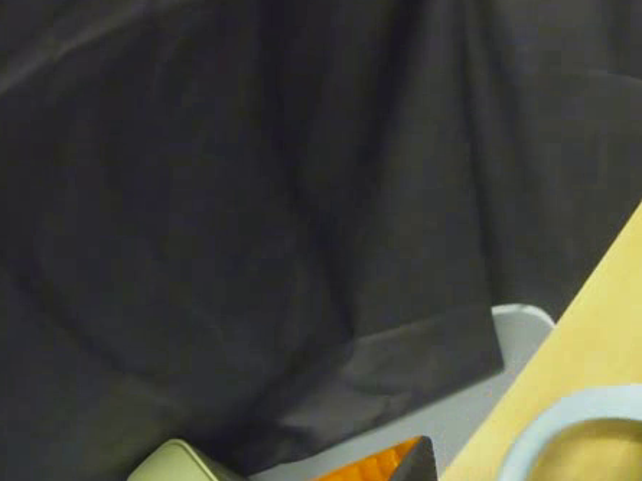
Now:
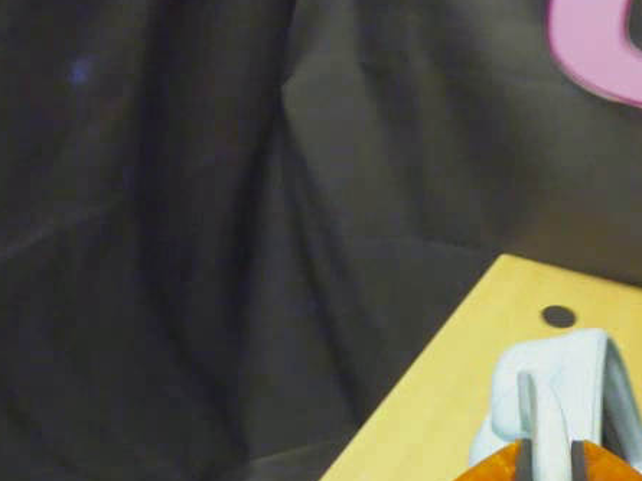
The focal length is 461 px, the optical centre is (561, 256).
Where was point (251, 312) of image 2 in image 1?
[390, 148]
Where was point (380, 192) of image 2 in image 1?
[574, 12]
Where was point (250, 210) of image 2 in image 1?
[405, 19]
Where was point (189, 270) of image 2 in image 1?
[316, 86]
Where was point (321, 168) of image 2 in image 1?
out of view
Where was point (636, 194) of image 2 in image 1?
out of view
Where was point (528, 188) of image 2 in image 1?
out of view
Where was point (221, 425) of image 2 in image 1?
[331, 291]
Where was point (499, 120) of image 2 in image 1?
out of view
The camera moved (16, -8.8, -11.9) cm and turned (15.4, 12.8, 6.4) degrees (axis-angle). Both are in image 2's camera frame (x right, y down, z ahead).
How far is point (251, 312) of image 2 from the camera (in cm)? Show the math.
Same point in image 1: (390, 148)
Lens distortion: too large to triangulate
Depth by eye: about 65.1 cm
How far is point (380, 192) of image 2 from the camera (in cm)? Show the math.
Same point in image 1: (574, 12)
Lens distortion: too large to triangulate
Depth by eye: about 73.2 cm
